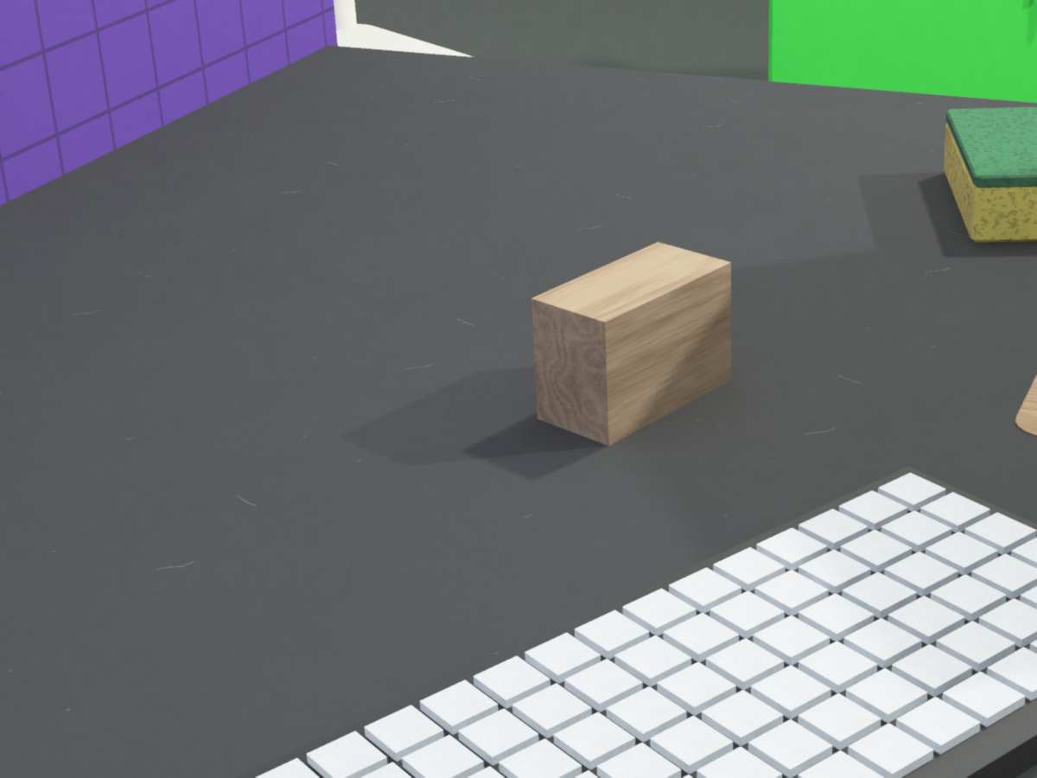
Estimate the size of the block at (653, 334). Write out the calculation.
True size ≈ 8.6 cm
Opposite edges: (536, 387), (730, 300)
Size in the image = √((730 − 536)² + (387 − 300)²) = 213 px
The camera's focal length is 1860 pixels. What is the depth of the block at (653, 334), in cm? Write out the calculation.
Depth = focal length × true size / size in the image = 1860 × 8.6 / 213 = 75.1 cm
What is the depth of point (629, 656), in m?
0.549
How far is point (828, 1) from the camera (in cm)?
270.3
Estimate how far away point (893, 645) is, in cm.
54.7
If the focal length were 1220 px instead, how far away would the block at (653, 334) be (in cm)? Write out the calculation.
Depth = focal length × true size / size in the image = 1220 × 8.6 / 213 = 49.3 cm
